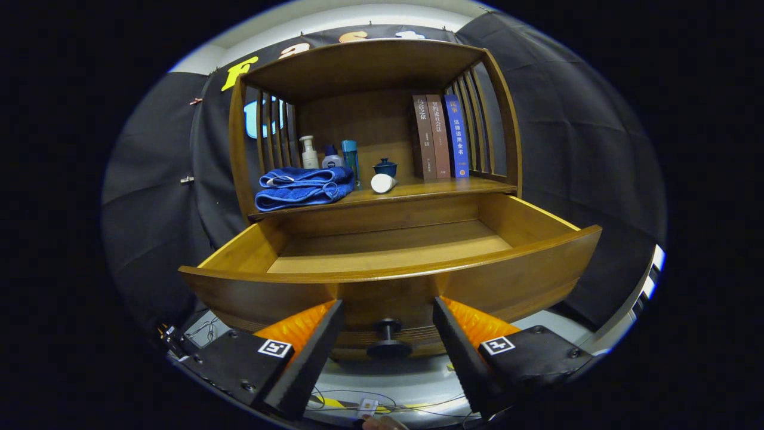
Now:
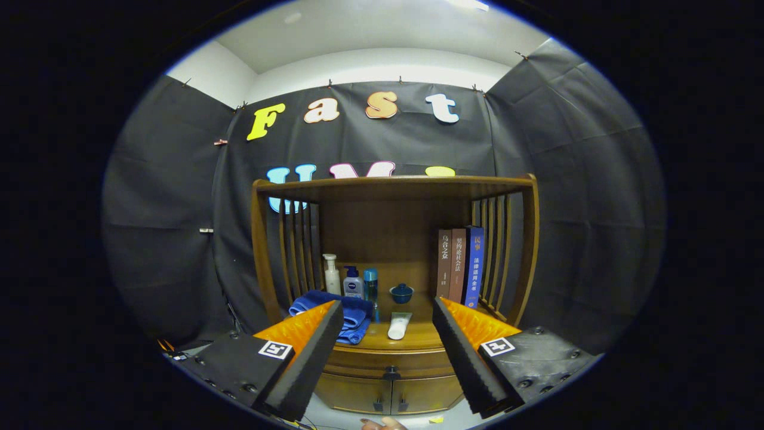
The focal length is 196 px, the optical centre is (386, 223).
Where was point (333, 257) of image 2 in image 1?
[310, 137]
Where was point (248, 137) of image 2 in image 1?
[222, 88]
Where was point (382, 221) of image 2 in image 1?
[357, 109]
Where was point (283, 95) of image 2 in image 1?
[256, 51]
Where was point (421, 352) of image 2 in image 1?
[415, 194]
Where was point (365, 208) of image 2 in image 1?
[340, 101]
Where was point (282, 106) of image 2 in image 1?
[255, 58]
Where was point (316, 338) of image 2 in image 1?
on the gripper
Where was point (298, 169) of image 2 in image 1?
hidden
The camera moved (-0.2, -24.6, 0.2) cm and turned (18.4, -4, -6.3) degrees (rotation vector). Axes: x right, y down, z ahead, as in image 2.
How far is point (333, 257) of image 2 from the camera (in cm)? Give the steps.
In image 1: (310, 137)
Lens distortion: too large to triangulate
Depth ~ 54.9 cm
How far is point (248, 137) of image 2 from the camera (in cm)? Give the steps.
In image 1: (222, 88)
Lens distortion: too large to triangulate
Depth ~ 97.8 cm
